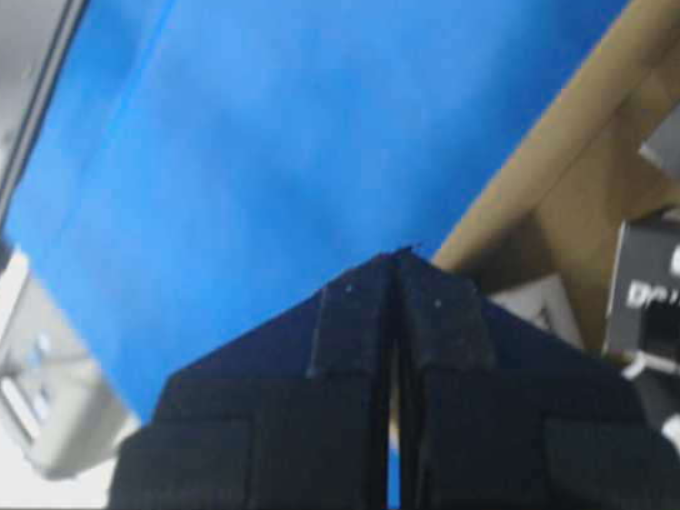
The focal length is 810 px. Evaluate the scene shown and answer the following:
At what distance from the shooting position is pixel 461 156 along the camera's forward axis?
1.248 feet

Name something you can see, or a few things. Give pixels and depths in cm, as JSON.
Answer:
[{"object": "carton wall", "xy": [560, 149], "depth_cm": 31.9}]

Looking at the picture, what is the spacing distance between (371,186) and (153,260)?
17.8 cm

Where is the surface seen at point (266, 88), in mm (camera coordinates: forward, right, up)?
(442, -40, 90)

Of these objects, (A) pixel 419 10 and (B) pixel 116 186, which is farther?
(B) pixel 116 186

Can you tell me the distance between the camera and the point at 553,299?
0.341m

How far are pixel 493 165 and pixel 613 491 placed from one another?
304mm

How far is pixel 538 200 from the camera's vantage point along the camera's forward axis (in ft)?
1.153

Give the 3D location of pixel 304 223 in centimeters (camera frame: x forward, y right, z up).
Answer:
(44.2, -1.9, 1.7)

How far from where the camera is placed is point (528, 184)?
1.064 feet

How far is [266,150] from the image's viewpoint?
1.475ft

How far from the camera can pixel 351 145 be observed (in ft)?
1.363

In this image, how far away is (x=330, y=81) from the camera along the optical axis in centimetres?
41.6

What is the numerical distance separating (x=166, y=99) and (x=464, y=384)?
43.1 cm

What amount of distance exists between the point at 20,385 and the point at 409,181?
44.6 centimetres

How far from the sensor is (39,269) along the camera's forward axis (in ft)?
1.968

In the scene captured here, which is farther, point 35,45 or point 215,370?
point 35,45

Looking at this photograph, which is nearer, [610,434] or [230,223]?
[610,434]
